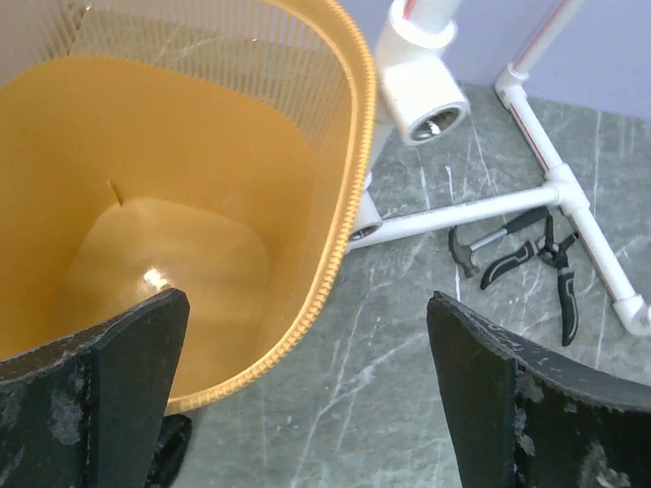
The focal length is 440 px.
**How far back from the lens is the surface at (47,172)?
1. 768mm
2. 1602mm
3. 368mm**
3.

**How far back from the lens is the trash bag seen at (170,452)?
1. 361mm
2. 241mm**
1.

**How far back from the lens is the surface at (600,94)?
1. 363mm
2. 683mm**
2.

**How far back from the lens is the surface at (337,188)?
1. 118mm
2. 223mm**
2.

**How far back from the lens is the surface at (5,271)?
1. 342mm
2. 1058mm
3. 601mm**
1.

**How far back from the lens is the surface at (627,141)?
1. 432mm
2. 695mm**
2.

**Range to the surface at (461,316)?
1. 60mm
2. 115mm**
2.

